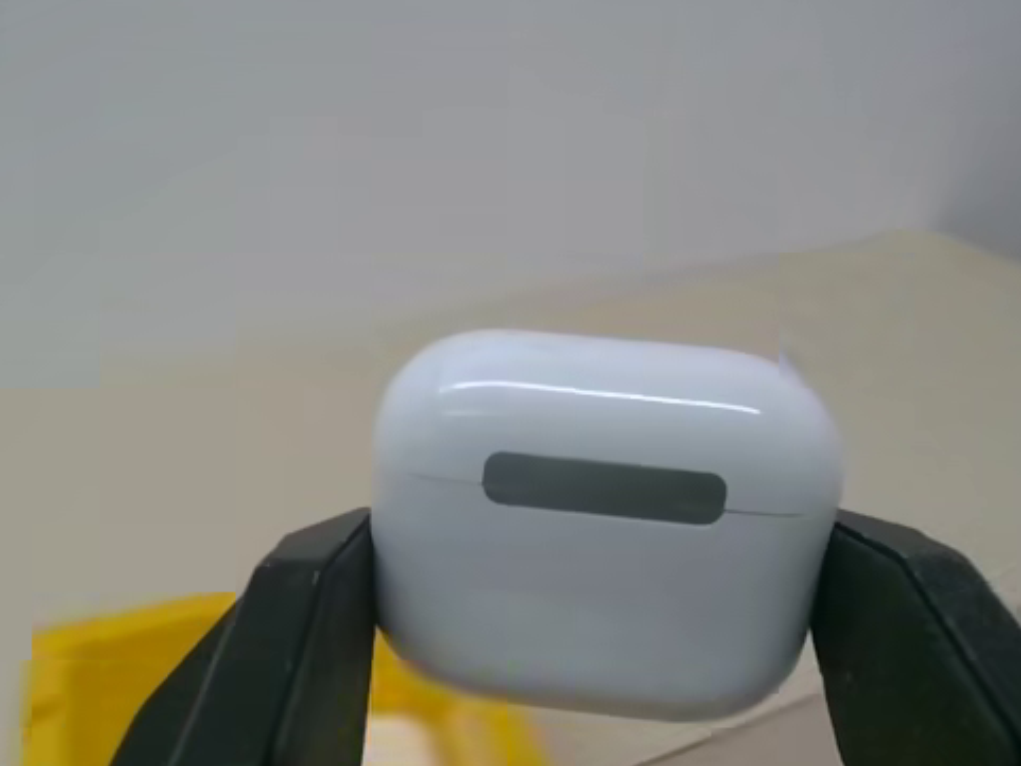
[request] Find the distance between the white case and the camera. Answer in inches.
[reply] about 3.4 inches
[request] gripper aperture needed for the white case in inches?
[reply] about 1.9 inches
